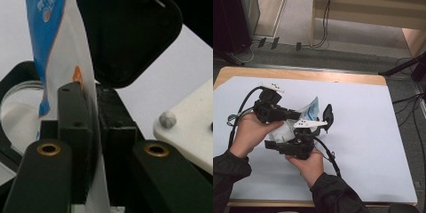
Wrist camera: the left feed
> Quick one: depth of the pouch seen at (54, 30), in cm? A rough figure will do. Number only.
13
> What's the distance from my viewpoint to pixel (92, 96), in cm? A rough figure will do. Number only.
10
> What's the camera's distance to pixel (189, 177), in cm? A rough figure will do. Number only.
7
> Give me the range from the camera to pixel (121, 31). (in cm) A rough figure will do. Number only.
18
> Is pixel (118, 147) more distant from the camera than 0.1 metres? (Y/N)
N
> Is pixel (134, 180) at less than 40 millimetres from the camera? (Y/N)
N
